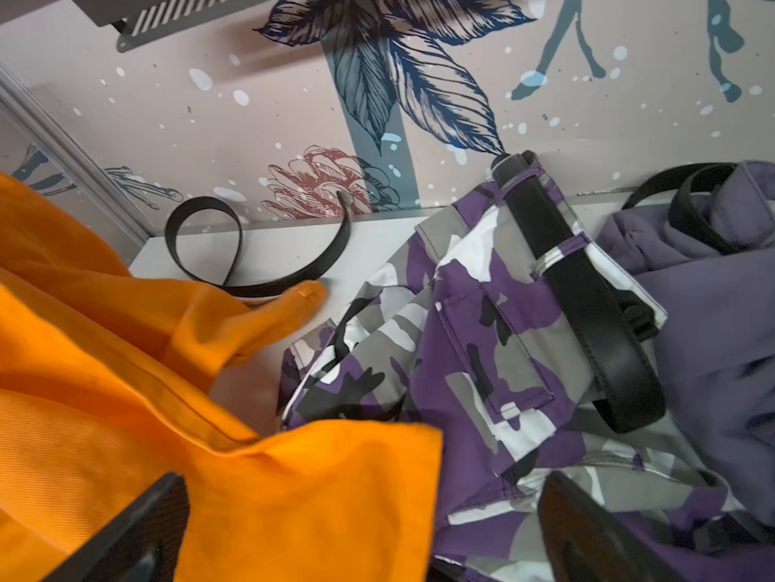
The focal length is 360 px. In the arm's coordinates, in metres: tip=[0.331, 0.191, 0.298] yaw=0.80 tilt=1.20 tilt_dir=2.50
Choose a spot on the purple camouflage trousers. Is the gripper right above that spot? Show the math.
Purple camouflage trousers: at (473, 330)
Where the gripper would land: (464, 578)
Gap right in the picture ≈ 0.046 m
Gap up in the picture ≈ 0.188 m
Picture right, in the arm's axes = (cos(yaw), sin(yaw)) = (cos(0.80), sin(0.80)) = (0.697, 0.717)
Picture up, in the arm's axes = (-sin(yaw), cos(yaw)) = (-0.717, 0.697)
Move = gap right × picture right + gap up × picture up = 0.046 × (0.697, 0.717) + 0.188 × (-0.717, 0.697) = (-0.103, 0.164) m
Goal = tip + move = (0.331, 0.191) + (-0.103, 0.164) = (0.228, 0.355) m
Length of the move = √((-0.103)² + 0.164²) = 0.194 m
Lined up (within 0.02 m)? 0.194 ≥ 0.02, so no
